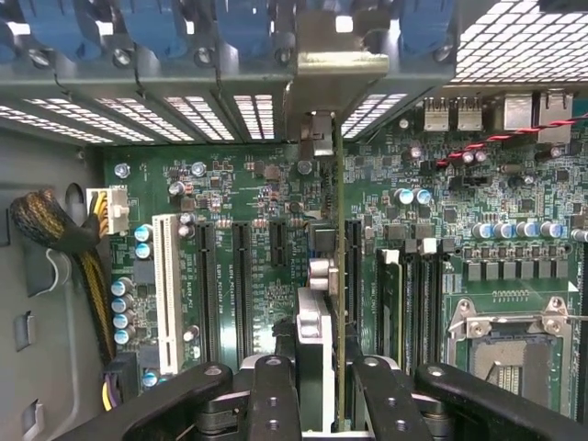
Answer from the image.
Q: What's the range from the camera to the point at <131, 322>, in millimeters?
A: 203 mm.
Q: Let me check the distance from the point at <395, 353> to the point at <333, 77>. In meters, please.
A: 0.163 m.
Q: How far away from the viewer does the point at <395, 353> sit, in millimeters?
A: 204 mm.
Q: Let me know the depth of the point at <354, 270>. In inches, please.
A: 8.0 in.
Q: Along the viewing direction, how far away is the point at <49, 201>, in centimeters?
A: 13.6 cm.
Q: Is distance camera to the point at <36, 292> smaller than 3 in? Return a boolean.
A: False
